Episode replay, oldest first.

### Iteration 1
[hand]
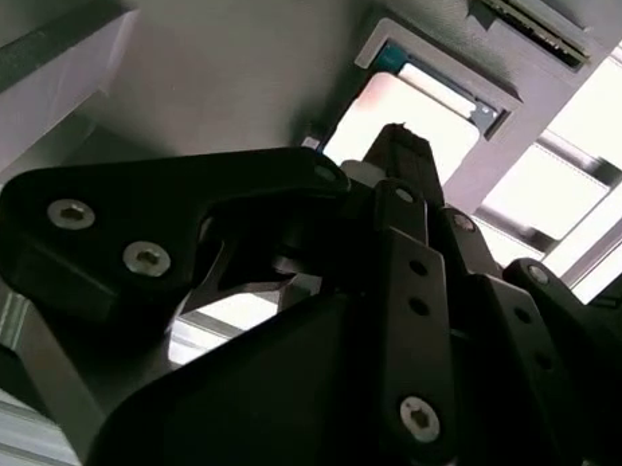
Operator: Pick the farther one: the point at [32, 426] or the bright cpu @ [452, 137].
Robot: point at [32, 426]
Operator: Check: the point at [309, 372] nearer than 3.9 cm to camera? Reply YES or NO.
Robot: NO
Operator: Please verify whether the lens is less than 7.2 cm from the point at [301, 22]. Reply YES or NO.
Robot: NO

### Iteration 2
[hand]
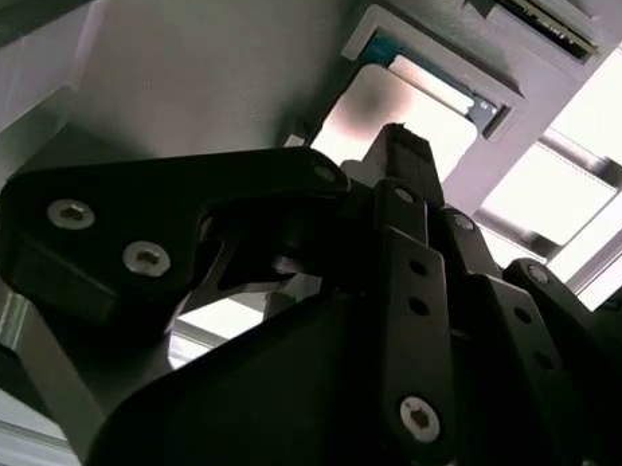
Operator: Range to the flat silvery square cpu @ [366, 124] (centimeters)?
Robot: 16.1
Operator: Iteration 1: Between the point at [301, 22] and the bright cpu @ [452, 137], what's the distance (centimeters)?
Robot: 6.3
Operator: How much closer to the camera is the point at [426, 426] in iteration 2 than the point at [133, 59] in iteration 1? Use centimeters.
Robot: 11.6

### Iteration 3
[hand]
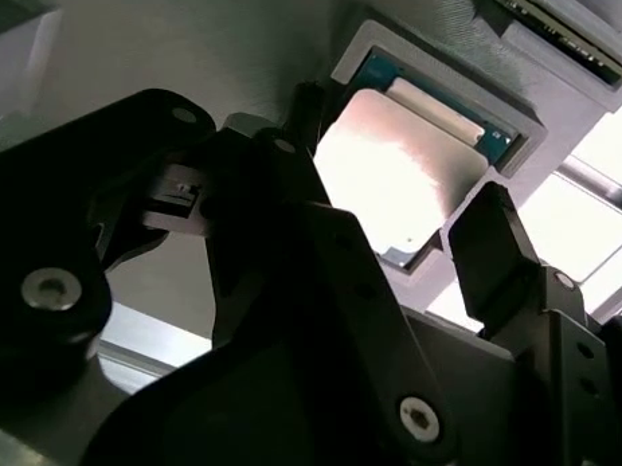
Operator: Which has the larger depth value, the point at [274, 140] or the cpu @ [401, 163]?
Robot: cpu @ [401, 163]
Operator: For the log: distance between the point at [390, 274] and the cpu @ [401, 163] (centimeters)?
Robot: 4.1
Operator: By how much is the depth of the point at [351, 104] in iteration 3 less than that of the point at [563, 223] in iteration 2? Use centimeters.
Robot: 6.9
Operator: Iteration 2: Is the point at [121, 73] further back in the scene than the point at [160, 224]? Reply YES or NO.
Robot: YES

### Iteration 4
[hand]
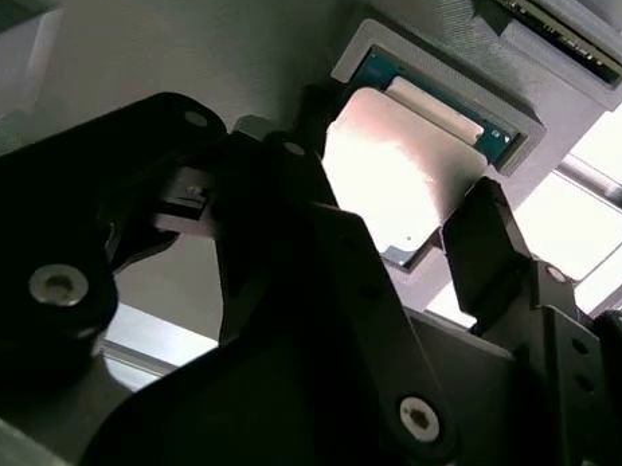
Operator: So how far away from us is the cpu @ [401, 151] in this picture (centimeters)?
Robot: 14.0

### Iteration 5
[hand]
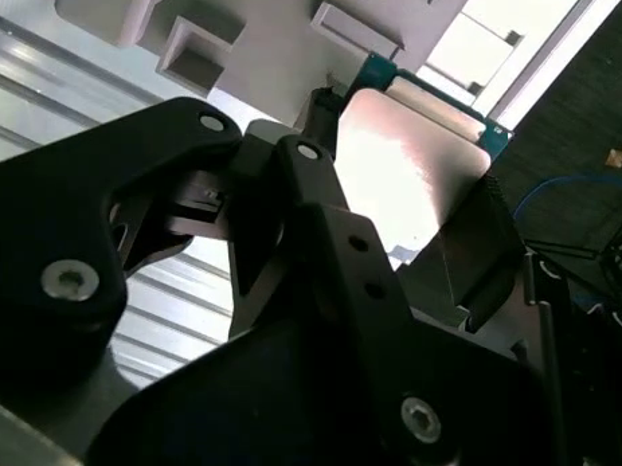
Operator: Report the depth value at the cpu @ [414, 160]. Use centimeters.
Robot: 14.3
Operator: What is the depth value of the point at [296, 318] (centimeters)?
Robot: 8.2
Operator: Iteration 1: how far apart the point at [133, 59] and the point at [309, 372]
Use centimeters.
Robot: 14.6

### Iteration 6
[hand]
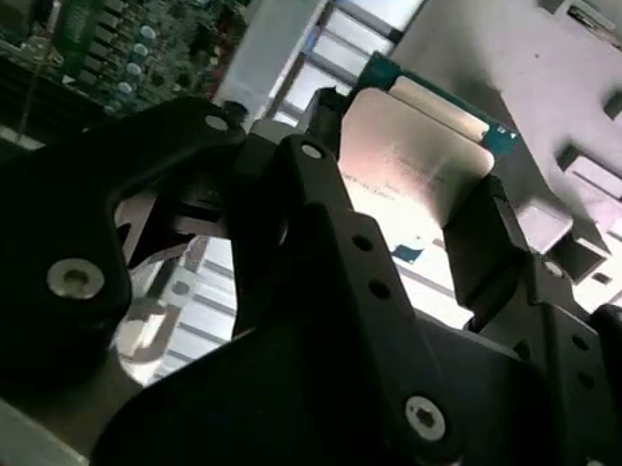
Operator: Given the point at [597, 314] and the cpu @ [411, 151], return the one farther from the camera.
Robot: cpu @ [411, 151]
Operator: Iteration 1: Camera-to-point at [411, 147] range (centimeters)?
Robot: 15.3
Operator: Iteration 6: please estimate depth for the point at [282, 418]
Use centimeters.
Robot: 6.6
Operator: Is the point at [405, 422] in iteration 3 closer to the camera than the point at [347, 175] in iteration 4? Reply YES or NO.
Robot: YES
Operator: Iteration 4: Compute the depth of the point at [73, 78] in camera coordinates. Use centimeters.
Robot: 14.9
